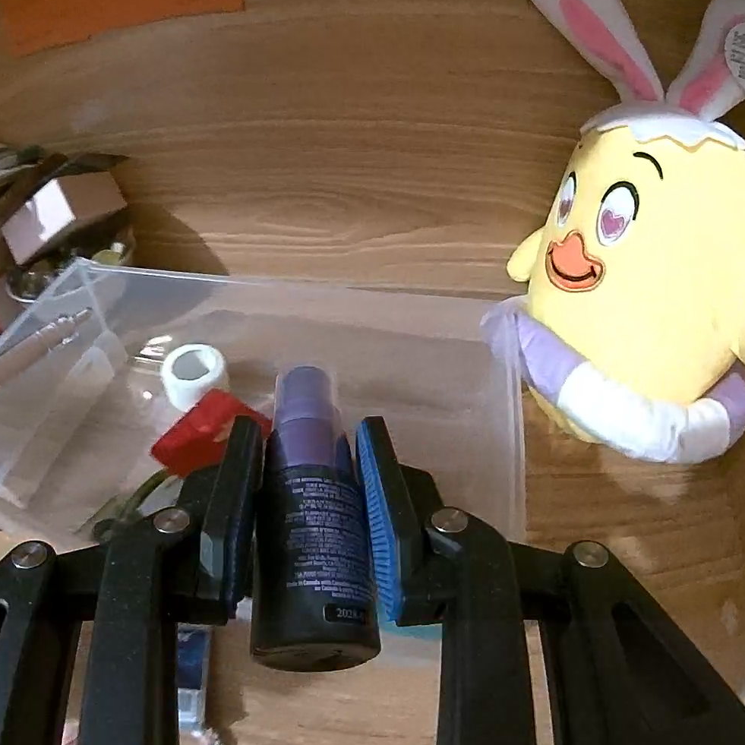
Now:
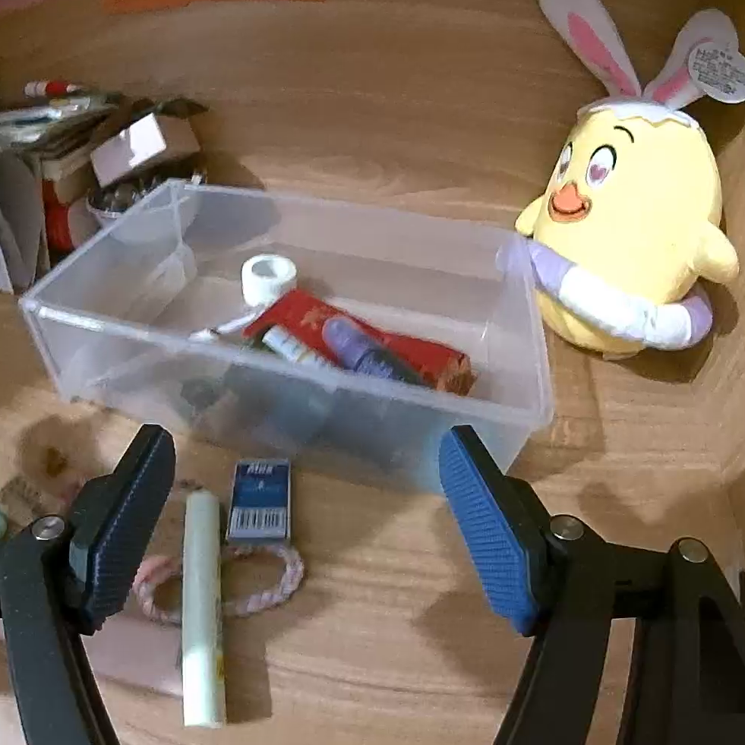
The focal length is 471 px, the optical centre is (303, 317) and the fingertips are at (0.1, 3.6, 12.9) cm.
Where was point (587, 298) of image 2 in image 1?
[596, 414]
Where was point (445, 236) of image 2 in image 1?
[409, 317]
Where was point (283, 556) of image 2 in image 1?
[199, 737]
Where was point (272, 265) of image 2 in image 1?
[200, 356]
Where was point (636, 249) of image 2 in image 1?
[664, 334]
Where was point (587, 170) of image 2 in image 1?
[598, 218]
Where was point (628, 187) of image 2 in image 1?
[655, 241]
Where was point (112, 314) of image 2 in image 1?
[26, 427]
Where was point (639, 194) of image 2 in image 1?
[670, 251]
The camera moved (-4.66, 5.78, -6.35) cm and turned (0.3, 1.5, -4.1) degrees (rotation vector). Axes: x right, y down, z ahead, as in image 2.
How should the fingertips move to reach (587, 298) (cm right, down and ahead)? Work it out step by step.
Match in image 1: (596, 414)
Lens distortion: too large to triangulate
Estimated depth: about 22.9 cm
Right of the camera: about 16.0 cm
Down from the camera: about -1.1 cm
Offset = (right, down, depth) - fingertips = (16.0, -1.1, 22.9) - (0.1, 3.6, 12.9) = (15.9, -4.7, 10.0) cm
If I closed now, would that point be between the fingertips? no
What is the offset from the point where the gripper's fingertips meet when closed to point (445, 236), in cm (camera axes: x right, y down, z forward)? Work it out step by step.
Match in image 1: (409, 317)
Lens distortion: small
Corrected for the turn = (409, 317) rotated by (-0.3, -1.5, 4.1) degrees = (396, 327)
Parallax in y = 327 - 236 = 91 px
Pixels from centre = 327 - 317 = 10 px
Depth = (focal length * move down - pixels from centre * move ahead) / parallax = (471 * 5.78 - 10 * (-6.35)) / 91 = (2722.38 - (-63.5)) / 91 = 2785.88 / 91 = 30.6 cm
Right of the camera: about 9.6 cm
Down from the camera: about -5.5 cm
Offset = (right, down, depth) - fingertips = (9.6, -5.5, 30.6) - (0.1, 3.6, 12.9) = (9.5, -9.1, 17.7) cm
If I closed now, would that point be between the fingertips? no
